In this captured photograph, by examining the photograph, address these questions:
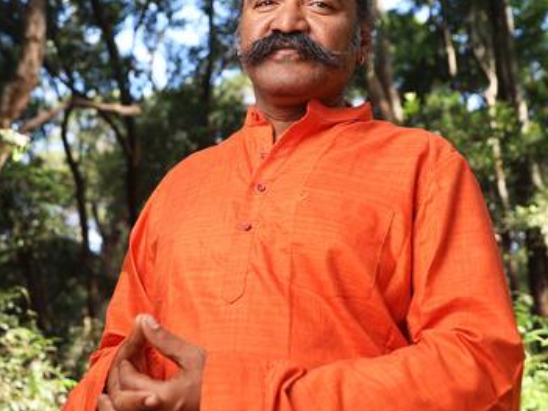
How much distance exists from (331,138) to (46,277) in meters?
18.1

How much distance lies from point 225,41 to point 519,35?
18.2 feet

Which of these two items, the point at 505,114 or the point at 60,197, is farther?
the point at 60,197

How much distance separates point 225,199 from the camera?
1820 millimetres

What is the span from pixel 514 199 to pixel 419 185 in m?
10.5

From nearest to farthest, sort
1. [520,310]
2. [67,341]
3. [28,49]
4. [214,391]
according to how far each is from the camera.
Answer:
1. [214,391]
2. [520,310]
3. [28,49]
4. [67,341]

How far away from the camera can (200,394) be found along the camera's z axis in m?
1.47

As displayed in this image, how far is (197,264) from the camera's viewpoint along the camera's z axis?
68.6 inches

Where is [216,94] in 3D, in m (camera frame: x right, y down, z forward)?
(-1.17, -2.25, 20.21)

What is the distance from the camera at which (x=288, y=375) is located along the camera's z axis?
59.2 inches

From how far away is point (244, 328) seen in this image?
64.4 inches

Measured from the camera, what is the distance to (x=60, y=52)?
16.8 m

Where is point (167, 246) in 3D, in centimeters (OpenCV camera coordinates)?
(-20, 7, 184)

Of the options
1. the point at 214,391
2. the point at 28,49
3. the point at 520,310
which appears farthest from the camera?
the point at 28,49

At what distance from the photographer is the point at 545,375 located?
5890 mm

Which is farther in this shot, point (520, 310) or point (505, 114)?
point (505, 114)

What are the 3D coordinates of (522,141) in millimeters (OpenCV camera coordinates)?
(2701, -696, 10749)

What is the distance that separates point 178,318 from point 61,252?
720 inches

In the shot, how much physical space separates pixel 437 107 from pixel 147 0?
6528 mm

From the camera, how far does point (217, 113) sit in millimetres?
18478

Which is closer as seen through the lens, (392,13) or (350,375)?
(350,375)

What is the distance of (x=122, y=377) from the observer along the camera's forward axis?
5.08 feet

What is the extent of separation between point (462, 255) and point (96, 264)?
18.9 metres
